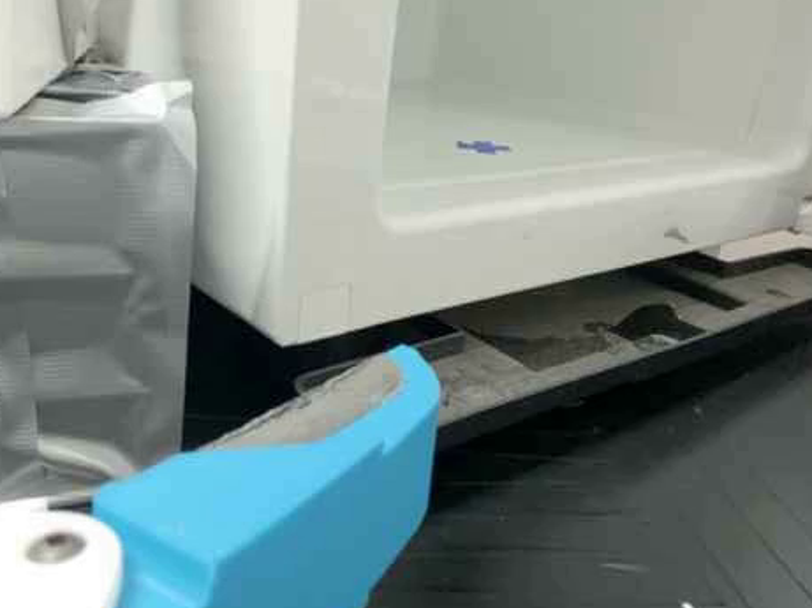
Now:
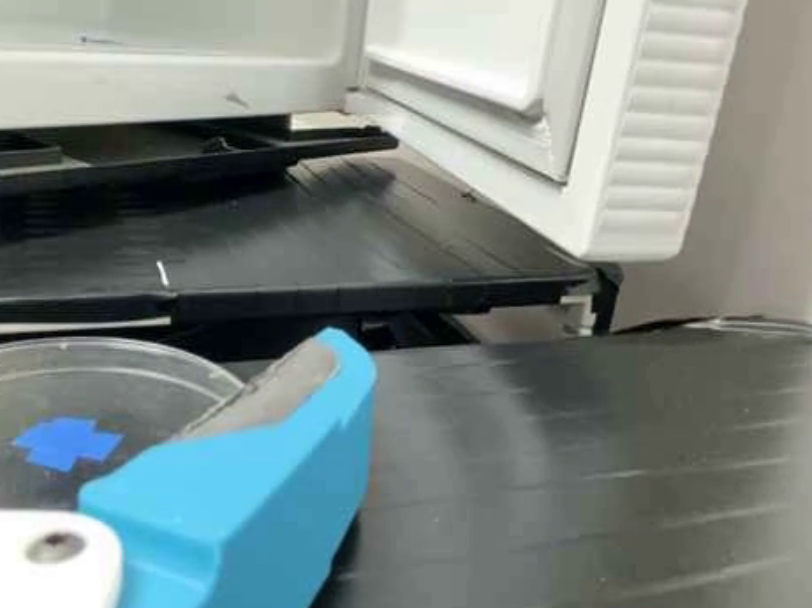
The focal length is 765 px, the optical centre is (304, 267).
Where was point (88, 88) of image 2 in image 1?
[510, 249]
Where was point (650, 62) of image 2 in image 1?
out of view
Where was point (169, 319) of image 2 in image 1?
out of view
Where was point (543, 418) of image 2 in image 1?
out of view
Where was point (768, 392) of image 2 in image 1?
out of view
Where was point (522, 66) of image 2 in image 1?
out of view
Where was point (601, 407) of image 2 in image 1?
out of view
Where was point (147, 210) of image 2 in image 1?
[583, 428]
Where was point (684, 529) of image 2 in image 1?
out of view
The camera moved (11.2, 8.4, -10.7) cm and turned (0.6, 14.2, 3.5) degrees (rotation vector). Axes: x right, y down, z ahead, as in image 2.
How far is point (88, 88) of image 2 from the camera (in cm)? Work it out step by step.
In image 1: (510, 249)
Lens distortion: small
Without the rotation = (510, 249) rotated by (-0.6, -14.2, -3.5) degrees = (315, 251)
Disparity in x = 315 - 88 = 227 px
Pixels from centre = 315 - 304 = 11 px
Depth = (focal length * move right - pixels from centre * move ahead) / disparity = (765 * 11.2 - 11 * (-10.7)) / 227 = (8568 - (-117.7)) / 227 = 8685.7 / 227 = 38.3 cm
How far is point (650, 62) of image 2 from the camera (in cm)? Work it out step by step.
In image 1: out of view, so can't triangulate
Depth ~ 22.5 cm
